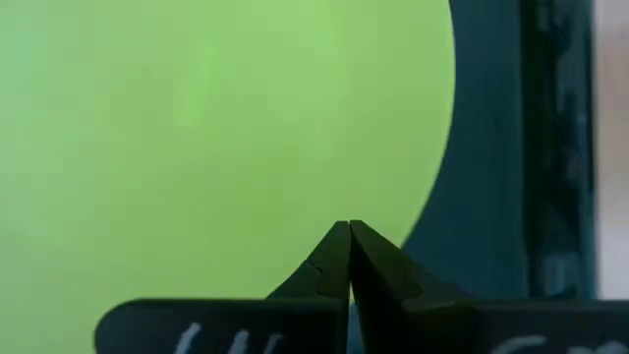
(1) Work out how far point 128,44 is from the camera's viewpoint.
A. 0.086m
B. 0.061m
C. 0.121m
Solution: C.
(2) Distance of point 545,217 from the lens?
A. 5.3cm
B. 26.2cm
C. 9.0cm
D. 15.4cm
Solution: D.
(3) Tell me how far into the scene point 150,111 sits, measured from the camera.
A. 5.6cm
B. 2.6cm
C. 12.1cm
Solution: C.
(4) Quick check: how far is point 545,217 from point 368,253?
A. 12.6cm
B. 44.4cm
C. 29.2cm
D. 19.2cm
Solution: A.
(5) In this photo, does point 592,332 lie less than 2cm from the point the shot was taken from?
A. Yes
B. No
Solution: B.
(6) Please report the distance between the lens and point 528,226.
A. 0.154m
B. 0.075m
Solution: A.
